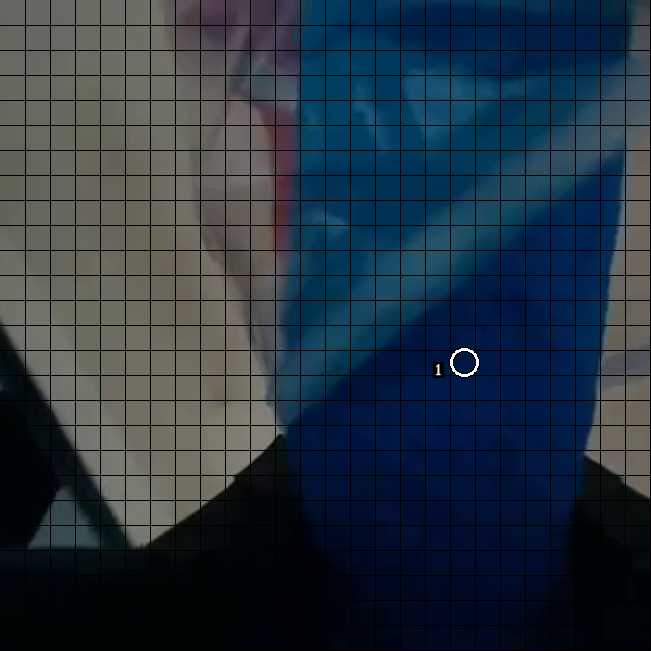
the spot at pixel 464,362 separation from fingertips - 1.8 inches
